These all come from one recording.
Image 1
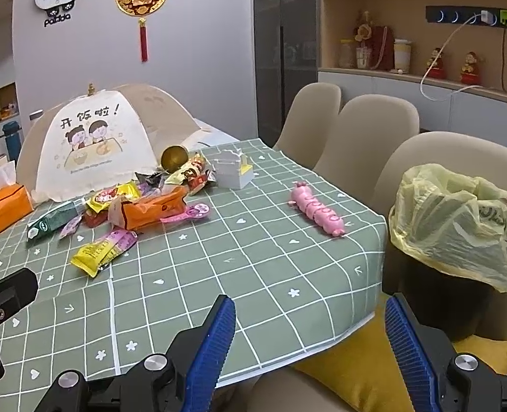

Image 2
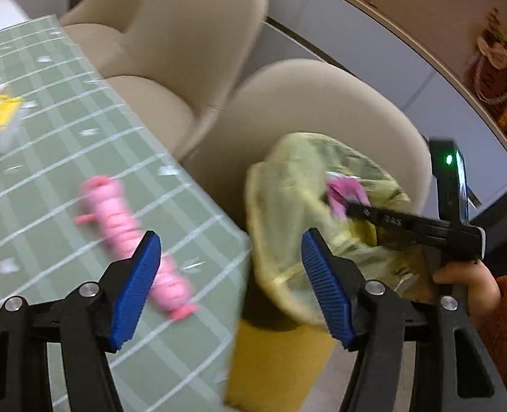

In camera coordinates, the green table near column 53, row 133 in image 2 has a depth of 0.242 m.
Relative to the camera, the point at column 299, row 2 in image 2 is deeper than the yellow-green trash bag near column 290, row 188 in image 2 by 0.360 m.
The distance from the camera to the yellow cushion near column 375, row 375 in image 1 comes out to 0.475 m.
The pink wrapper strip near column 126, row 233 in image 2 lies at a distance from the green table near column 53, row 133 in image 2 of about 0.161 m.
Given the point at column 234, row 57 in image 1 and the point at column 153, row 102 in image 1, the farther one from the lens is the point at column 234, row 57 in image 1.
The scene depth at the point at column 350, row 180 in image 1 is 1.206 m.
